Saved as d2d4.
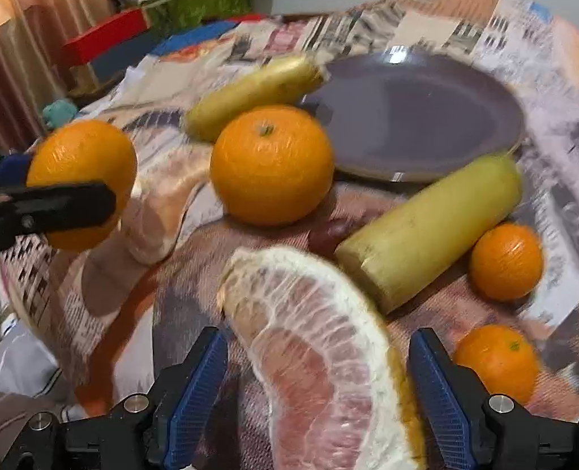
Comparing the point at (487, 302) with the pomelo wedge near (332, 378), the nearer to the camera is the pomelo wedge near (332, 378).
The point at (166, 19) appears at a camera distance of one hundred thirty-six centimetres.
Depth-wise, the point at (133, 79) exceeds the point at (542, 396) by sixty-two centimetres.
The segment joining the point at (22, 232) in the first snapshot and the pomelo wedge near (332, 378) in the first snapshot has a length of twelve centimetres.
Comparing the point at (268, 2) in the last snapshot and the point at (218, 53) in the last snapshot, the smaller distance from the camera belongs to the point at (218, 53) in the last snapshot.
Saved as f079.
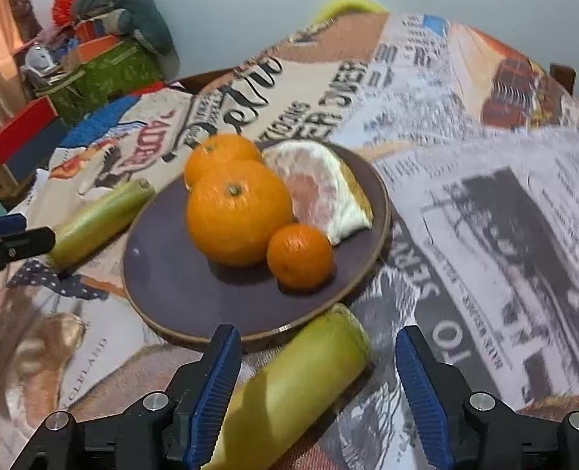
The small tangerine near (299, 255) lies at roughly eighteen centimetres from the camera.
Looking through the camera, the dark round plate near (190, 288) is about twenty-two centimetres away.
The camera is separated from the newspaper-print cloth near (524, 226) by twenty centimetres.
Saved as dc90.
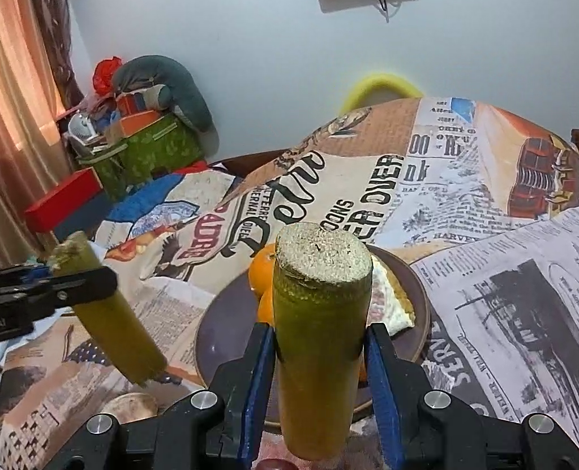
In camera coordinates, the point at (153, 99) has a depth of one hundred fifty-six centimetres.
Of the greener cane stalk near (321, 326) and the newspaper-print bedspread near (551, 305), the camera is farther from the newspaper-print bedspread.
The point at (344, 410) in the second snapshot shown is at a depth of fifteen centimetres.
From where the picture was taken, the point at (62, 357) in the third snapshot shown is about thirty-five centimetres away.
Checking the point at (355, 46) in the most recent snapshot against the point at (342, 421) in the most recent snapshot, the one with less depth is the point at (342, 421) in the most recent snapshot.
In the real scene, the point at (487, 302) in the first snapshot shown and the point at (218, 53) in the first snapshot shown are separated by forty-two centimetres, point to point.
